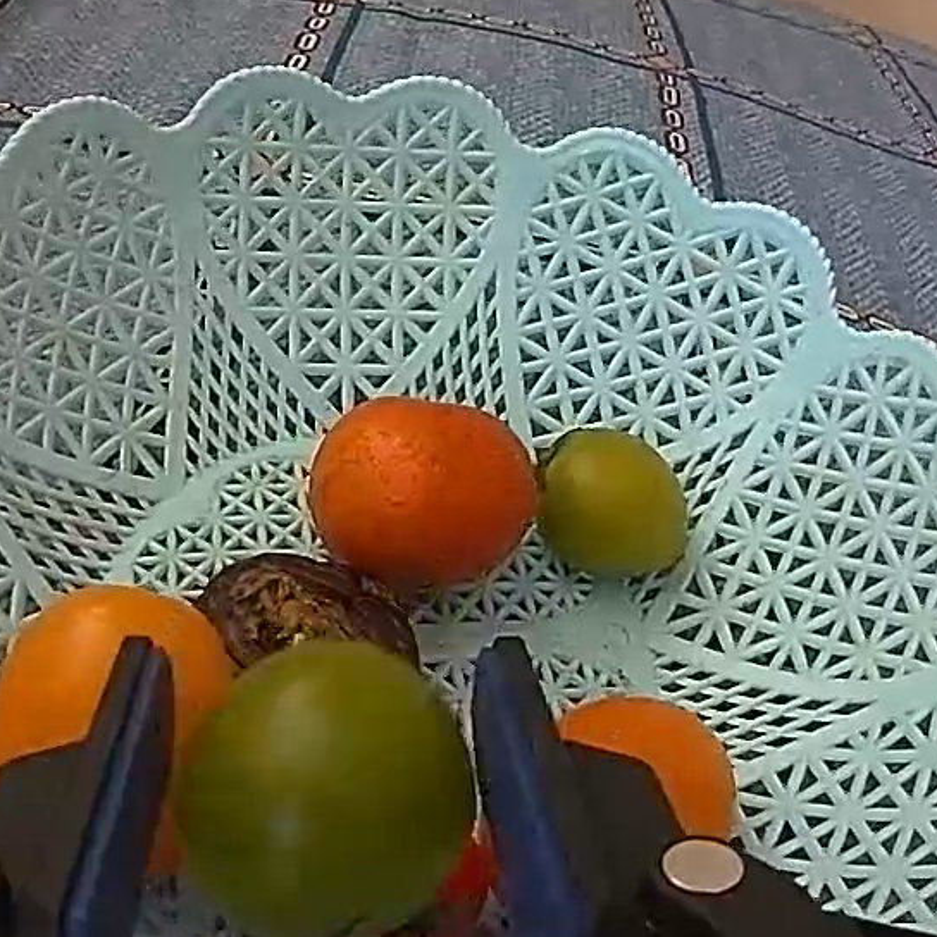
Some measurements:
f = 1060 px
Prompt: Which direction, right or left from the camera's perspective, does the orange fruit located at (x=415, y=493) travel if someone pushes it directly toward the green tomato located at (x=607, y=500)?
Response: right

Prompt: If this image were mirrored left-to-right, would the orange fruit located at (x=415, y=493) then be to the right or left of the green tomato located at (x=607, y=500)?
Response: right

